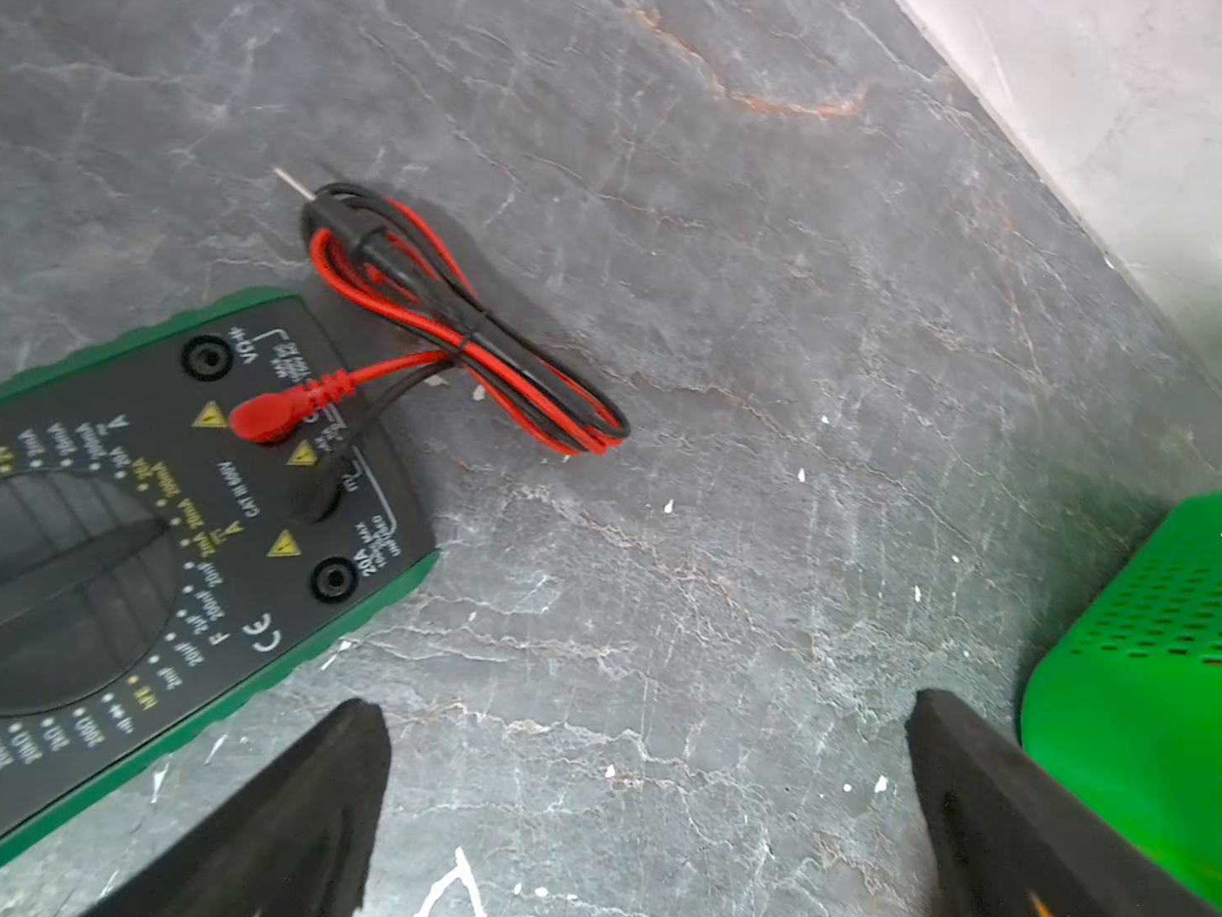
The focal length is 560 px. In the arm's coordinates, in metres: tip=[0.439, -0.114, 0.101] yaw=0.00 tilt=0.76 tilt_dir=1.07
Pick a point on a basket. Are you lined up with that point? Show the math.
Basket: at (1202, 632)
Where the gripper would land if it went straight down: (533, 641)
Error right in the picture ≈ 0.227 m
Error up in the picture ≈ -0.003 m
Picture right, in the arm's axes = (cos(yaw), sin(yaw)) = (cos(0.00), sin(0.00)) = (1.000, 0.000)
Picture up, in the arm's axes = (-sin(yaw), cos(yaw)) = (0.000, 1.000)
Move = error right × picture right + error up × picture up = 0.227 × (1.000, 0.000) + (-0.003) × (0.000, 1.000) = (0.227, -0.003) m
Target = tip + move = (0.439, -0.114) + (0.227, -0.003) = (0.666, -0.117) m
Length of the move = √(0.227² + (-0.003)²) = 0.227 m
Lined up (within 0.02 m)? 0.227 ≥ 0.02, so no
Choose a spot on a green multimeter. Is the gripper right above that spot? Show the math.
Green multimeter: at (22, 588)
Where the gripper would land if it went straight down: (533, 641)
Error right in the picture ≈ -0.107 m
Error up in the picture ≈ 0.022 m
Picture right, in the arm's axes = (cos(yaw), sin(yaw)) = (cos(0.00), sin(0.00)) = (1.000, 0.000)
Picture up, in the arm's axes = (-sin(yaw), cos(yaw)) = (0.000, 1.000)
Move = error right × picture right + error up × picture up = -0.107 × (1.000, 0.000) + 0.022 × (0.000, 1.000) = (-0.107, 0.022) m
Target = tip + move = (0.439, -0.114) + (-0.107, 0.022) = (0.332, -0.092) m
Length of the move = √((-0.107)² + 0.022²) = 0.109 m
Lined up (within 0.02 m)? 0.109 ≥ 0.02, so no
